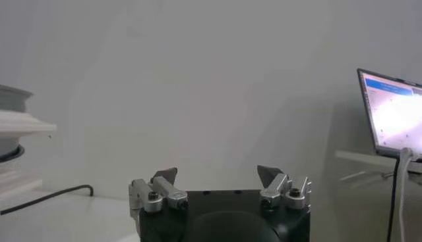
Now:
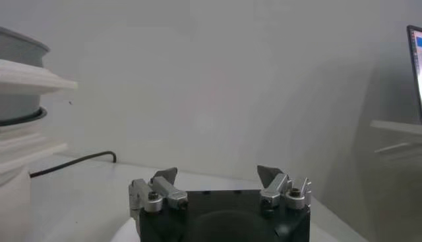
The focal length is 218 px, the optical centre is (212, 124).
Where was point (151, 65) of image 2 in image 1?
[132, 102]
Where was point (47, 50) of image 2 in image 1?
[30, 94]
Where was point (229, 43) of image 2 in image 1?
[204, 82]
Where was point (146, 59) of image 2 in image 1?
[127, 96]
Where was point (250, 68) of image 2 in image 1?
[224, 104]
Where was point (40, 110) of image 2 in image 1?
[18, 148]
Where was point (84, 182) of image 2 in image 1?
[58, 217]
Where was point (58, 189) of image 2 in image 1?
[29, 225]
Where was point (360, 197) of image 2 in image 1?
[333, 225]
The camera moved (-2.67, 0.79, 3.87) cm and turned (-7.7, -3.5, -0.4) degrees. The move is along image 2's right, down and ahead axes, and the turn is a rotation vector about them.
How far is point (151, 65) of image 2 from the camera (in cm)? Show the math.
Same point in image 1: (132, 102)
Lens distortion: small
Corrected for the turn = (132, 102) rotated by (7.7, 3.5, 0.4) degrees = (145, 72)
Parallax in y = 72 - 65 = 7 px, too small to triangulate
Depth ≈ 53.4 cm
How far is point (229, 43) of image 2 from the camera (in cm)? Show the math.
Same point in image 1: (204, 82)
Lens distortion: small
Corrected for the turn = (204, 82) rotated by (7.7, 3.5, 0.4) degrees = (218, 51)
Parallax in x = 218 - 229 = -11 px
Pixels from centre = 218 - 212 = 6 px
Depth = (focal length * move right - pixels from centre * move ahead) / parallax = (218 * (-2.67) - 6 * 3.87) / (-11) = (-582.06 - 23.22) / (-11) = -605.28 / (-11) = 55.0 cm
